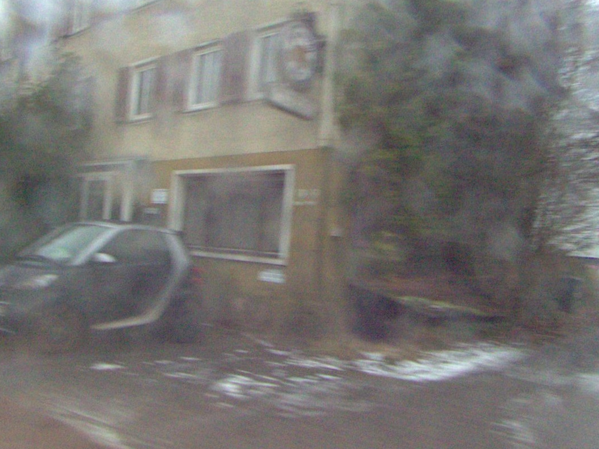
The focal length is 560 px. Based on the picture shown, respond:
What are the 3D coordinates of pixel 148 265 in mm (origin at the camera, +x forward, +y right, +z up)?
(7219, -1980, -521)

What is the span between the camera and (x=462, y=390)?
6.56 meters

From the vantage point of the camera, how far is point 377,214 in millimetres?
10673

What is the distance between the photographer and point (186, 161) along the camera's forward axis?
11218mm

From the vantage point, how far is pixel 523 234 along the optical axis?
11.6m

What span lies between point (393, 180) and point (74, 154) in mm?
8431

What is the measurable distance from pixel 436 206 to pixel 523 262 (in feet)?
6.95

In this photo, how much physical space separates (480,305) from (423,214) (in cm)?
209

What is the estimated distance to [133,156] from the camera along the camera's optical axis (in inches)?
487

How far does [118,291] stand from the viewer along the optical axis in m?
6.60

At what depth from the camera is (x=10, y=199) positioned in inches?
484

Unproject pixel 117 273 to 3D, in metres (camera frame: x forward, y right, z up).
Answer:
(6.68, -2.21, -0.57)

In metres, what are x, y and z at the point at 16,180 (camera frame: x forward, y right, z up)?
(12.07, -6.17, 0.92)

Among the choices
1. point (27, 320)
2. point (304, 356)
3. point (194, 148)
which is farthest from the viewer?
point (194, 148)

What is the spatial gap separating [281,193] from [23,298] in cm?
496

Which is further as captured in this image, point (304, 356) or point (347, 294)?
point (347, 294)

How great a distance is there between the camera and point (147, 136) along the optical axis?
12.1 metres

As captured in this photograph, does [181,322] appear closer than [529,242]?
Yes

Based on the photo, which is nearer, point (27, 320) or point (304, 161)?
point (27, 320)

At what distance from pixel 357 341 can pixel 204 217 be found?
4.61m

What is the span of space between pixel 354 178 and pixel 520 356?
12.6 ft

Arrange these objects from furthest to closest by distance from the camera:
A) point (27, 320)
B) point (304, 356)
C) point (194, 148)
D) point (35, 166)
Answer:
1. point (35, 166)
2. point (194, 148)
3. point (304, 356)
4. point (27, 320)

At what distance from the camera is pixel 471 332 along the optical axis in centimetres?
911
